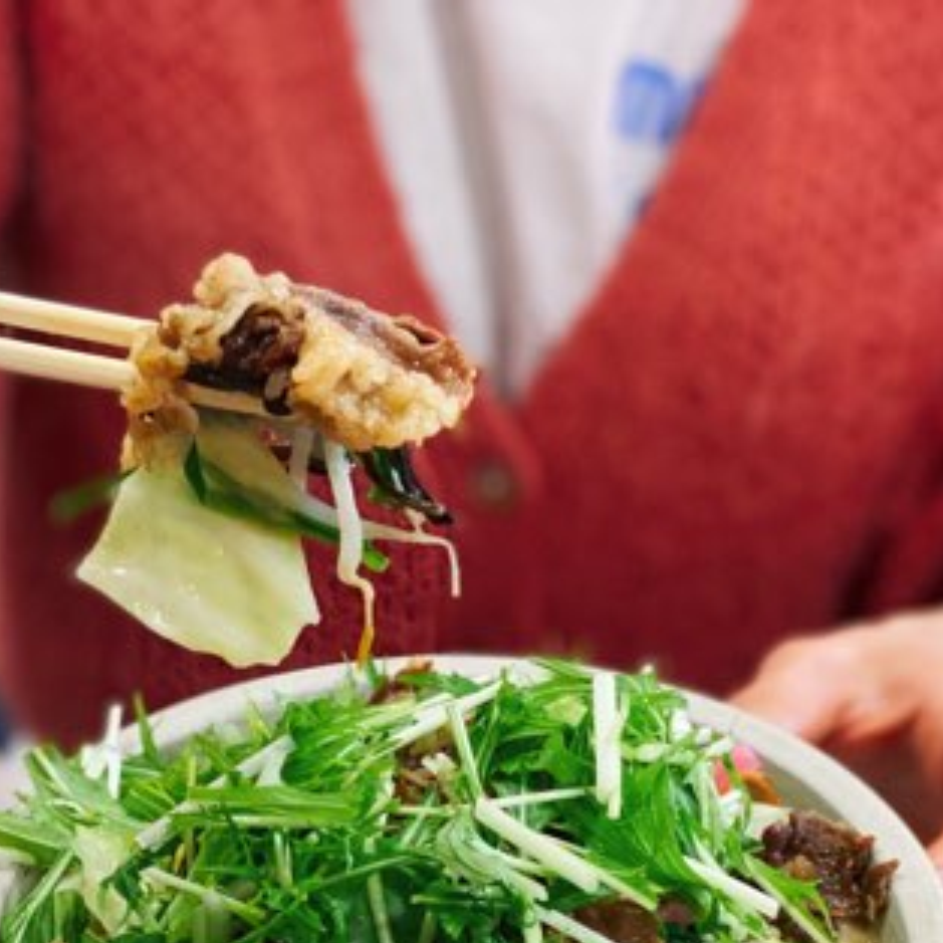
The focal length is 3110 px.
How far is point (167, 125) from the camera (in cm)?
92.0
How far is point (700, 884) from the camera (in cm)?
57.2
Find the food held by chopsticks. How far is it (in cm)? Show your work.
Pixel: (263, 465)
Endpoints: (155, 631), (366, 308)
Apparent size = √((366 − 155)² + (631 − 308)²) = 386 px
Actual size ≈ 7.1 cm
Distance from the camera = focal length × actual size / apparent size = 3110 × 7.1 / 386 = 57.2 cm
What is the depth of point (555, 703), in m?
0.60
